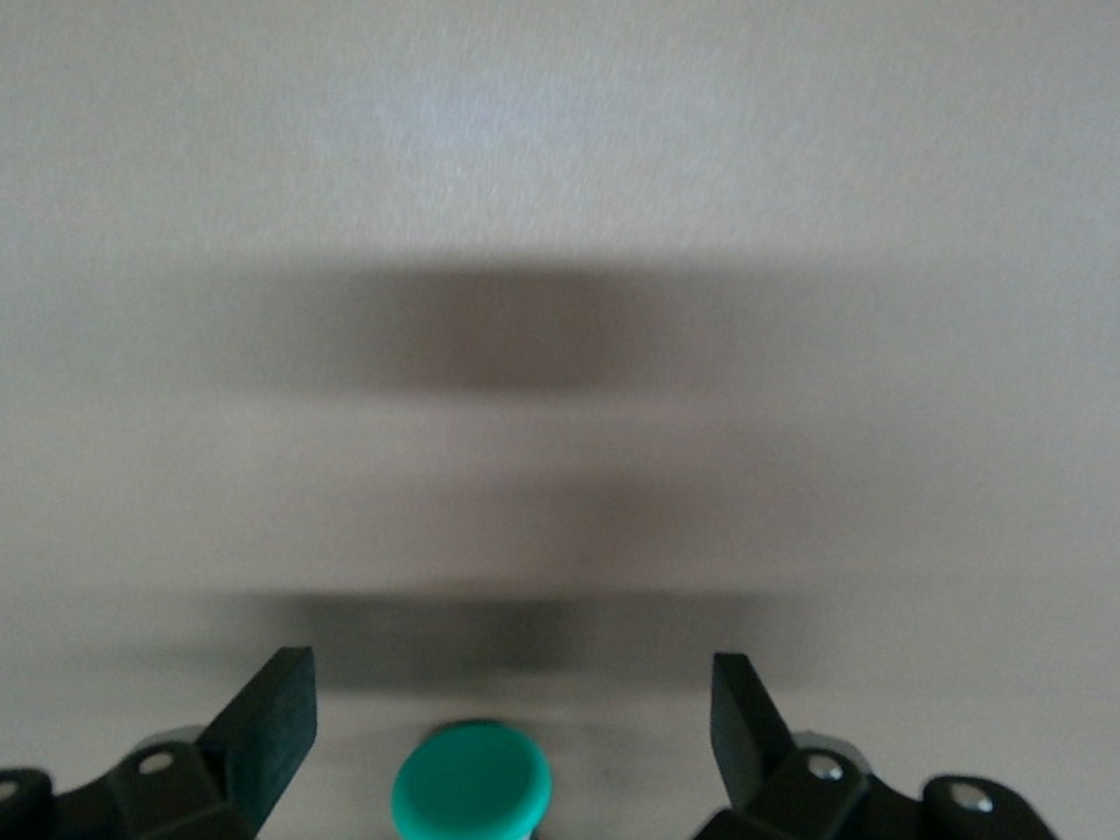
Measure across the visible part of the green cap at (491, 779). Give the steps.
Physical span: about 3.9 cm
Opposite edges: (394, 779), (552, 779)
Apparent span = 552 - 394 = 158 px
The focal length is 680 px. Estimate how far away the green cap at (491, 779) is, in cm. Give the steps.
Distance from the camera = focal length * physical span / apparent span = 680 * 3.9 / 158 = 16.8 cm
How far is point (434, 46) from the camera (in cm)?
14.1
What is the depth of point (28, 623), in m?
0.173
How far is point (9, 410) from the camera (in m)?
0.159
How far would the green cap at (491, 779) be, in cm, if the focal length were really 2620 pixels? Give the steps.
Distance from the camera = focal length * physical span / apparent span = 2620 * 3.9 / 158 = 64.7 cm
